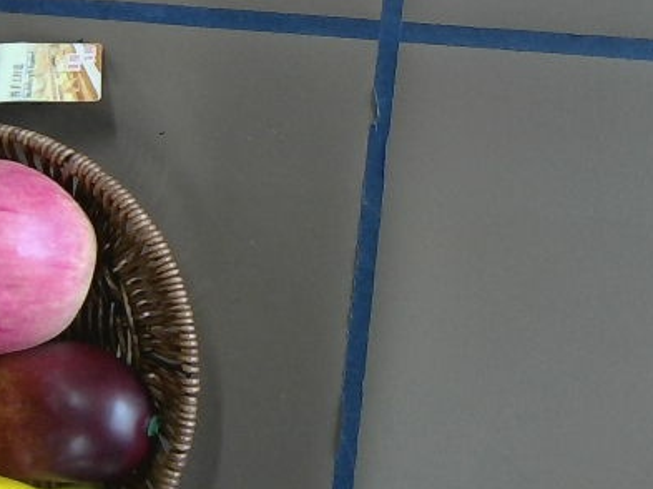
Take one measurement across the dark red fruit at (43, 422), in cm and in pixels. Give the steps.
Real size ≈ 5.9 cm
Edges: (38, 348), (49, 487)
Size in pixels = √((49 - 38)² + (487 - 348)²) = 139 px
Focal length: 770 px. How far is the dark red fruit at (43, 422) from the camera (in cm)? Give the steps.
Distance = focal length × real size / size in pixels = 770 × 5.9 / 139 = 32.7 cm
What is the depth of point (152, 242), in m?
0.340
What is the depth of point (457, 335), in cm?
36.7
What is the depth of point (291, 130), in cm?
38.0
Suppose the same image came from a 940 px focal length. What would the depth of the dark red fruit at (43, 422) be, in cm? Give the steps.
Distance = focal length × real size / size in pixels = 940 × 5.9 / 139 = 39.9 cm
